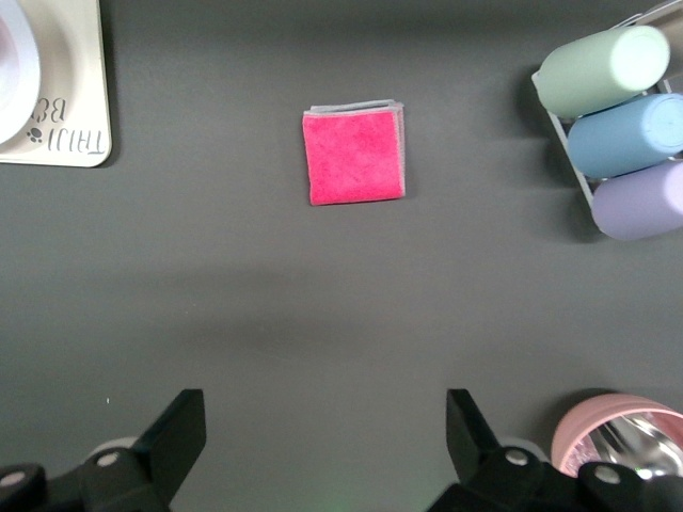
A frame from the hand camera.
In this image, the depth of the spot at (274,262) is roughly 57.1 cm.
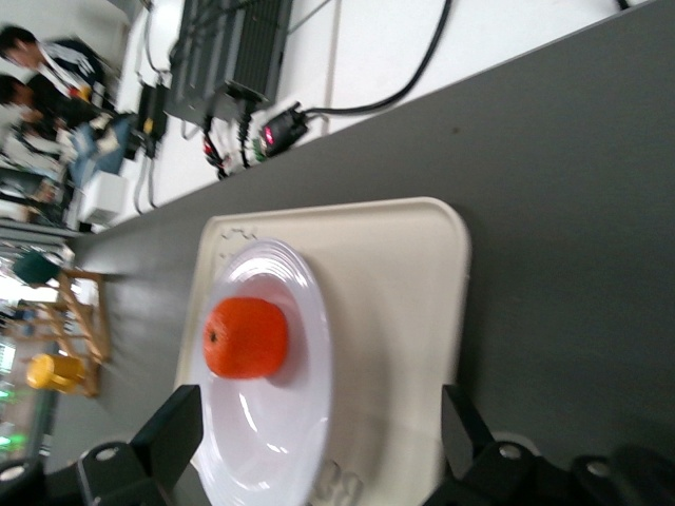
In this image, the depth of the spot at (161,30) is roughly 102.4 cm.
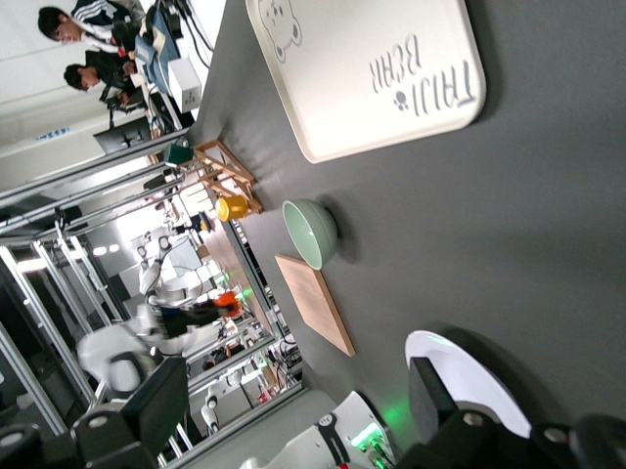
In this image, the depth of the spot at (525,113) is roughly 26.5 cm.
